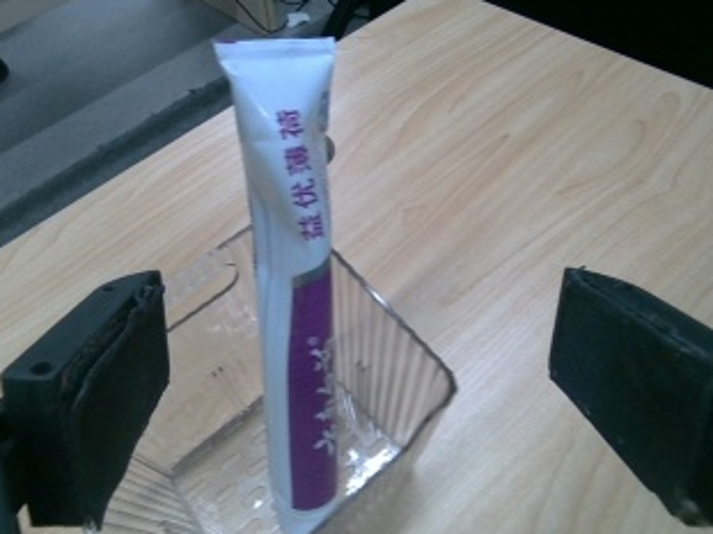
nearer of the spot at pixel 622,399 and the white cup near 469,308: not found
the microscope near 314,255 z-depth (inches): no microscope in this image
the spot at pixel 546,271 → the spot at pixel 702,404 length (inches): 9.6
